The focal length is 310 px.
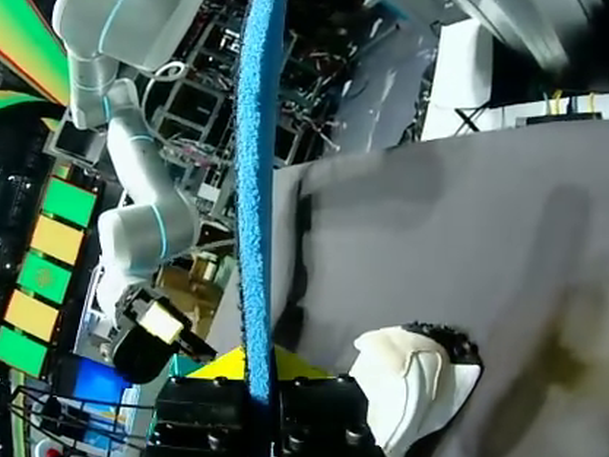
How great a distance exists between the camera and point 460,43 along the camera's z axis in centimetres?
70.9

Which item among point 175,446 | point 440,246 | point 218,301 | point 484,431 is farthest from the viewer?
point 218,301

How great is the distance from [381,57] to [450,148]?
2.309 m

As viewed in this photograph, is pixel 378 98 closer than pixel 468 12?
No

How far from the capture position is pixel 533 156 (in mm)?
258

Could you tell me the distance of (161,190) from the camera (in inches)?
19.00

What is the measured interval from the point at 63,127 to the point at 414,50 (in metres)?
2.639

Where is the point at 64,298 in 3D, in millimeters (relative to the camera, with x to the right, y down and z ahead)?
(-4973, 1466, 4926)

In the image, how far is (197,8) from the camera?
31.9 centimetres

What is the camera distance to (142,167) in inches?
19.17

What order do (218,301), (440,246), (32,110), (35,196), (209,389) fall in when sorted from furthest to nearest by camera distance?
(35,196)
(32,110)
(218,301)
(440,246)
(209,389)

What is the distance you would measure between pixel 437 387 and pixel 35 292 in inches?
287.39

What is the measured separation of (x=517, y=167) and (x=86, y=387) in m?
7.211

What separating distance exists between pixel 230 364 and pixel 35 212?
288.76 inches

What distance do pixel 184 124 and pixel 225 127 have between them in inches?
13.60

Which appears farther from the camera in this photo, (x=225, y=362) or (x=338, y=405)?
(x=225, y=362)

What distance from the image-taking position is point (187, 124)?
2.173m

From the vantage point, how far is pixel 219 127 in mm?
2344

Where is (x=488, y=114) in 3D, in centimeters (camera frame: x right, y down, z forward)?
(42.6, -25.8, 58.2)

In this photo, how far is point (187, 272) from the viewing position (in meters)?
3.889

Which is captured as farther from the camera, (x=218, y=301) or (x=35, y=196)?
(x=35, y=196)

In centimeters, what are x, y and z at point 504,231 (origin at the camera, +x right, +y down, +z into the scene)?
(20.9, 0.2, 27.3)

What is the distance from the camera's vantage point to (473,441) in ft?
0.659
